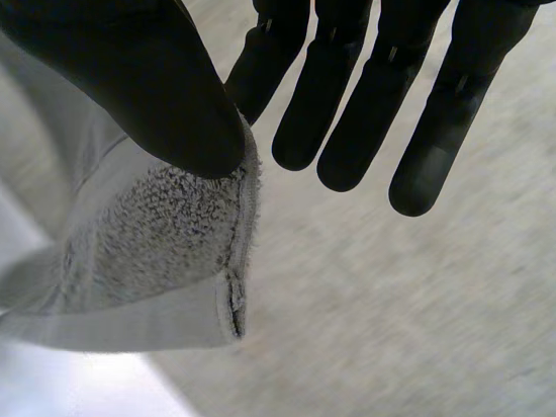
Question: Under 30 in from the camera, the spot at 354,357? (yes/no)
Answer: Yes.

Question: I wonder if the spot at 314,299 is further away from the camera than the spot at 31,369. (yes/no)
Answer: Yes.

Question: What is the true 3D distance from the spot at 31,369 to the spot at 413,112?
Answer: 20.4 in or so.

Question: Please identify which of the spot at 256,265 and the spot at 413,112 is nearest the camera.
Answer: Pretty sure it's the spot at 413,112.

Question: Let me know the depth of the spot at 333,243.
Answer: About 20.3 in from the camera.

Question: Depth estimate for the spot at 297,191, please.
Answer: It's 20.4 in away.

